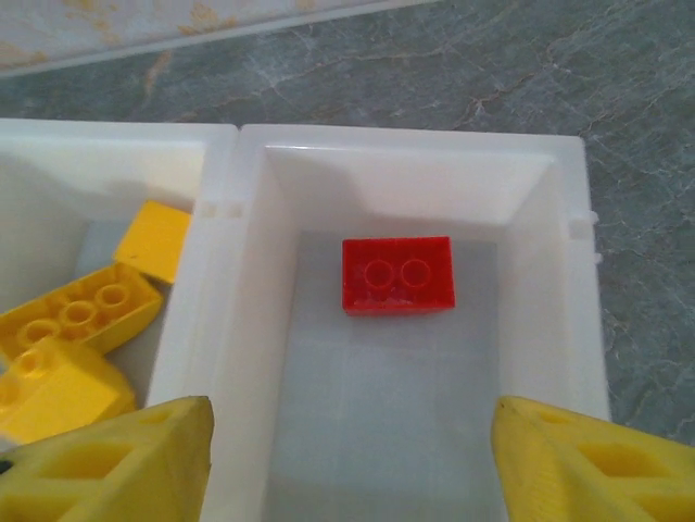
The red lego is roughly 3cm across.
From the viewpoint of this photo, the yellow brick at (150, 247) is 19cm away.
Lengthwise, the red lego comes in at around 5cm.
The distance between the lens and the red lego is 19cm.
